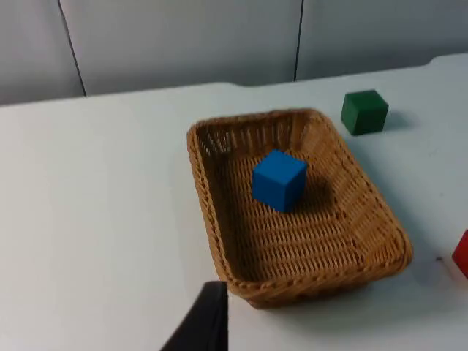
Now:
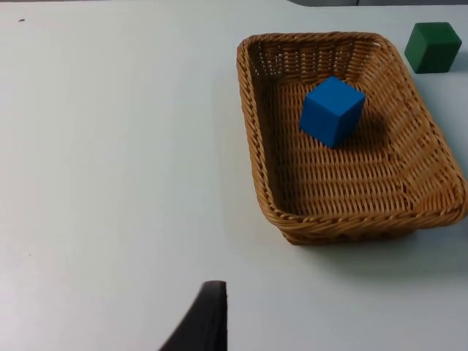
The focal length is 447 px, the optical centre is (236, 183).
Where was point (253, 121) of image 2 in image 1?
[206, 199]
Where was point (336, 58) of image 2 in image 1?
[278, 132]
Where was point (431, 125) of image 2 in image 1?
[368, 184]
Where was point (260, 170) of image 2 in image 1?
[217, 244]
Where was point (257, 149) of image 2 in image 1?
[212, 224]
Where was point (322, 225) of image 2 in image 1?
[279, 289]
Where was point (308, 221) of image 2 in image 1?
[265, 287]
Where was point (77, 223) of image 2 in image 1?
[44, 317]
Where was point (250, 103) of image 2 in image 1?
[202, 182]
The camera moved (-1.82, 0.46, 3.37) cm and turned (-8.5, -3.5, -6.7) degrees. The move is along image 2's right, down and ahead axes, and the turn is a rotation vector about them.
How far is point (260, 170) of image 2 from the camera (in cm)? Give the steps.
Same point in image 1: (217, 244)
Lens distortion: small
With the camera's turn undone = (217, 244) rotated by (8.5, 3.5, 6.7) degrees = (241, 176)
Disparity in x = 241 - 260 = -19 px
Pixels from centre = 241 - 236 = 5 px
Depth = (focal length × move right - pixels from centre × move ahead) / disparity = (447 × (-1.82) - 5 × 3.37) / (-19) = (-813.54 - 16.85) / (-19) = -830.39 / (-19) = 43.7 cm
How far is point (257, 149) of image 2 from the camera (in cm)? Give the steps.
Same point in image 1: (212, 224)
Lens distortion: small
With the camera's turn undone = (212, 224) rotated by (8.5, 3.5, 6.7) degrees = (239, 156)
Disparity in x = 239 - 257 = -18 px
Pixels from centre = 239 - 236 = 3 px
Depth = (focal length × move right - pixels from centre × move ahead) / disparity = (447 × (-1.82) - 3 × 3.37) / (-18) = (-813.54 - 10.11) / (-18) = -823.65 / (-18) = 45.8 cm
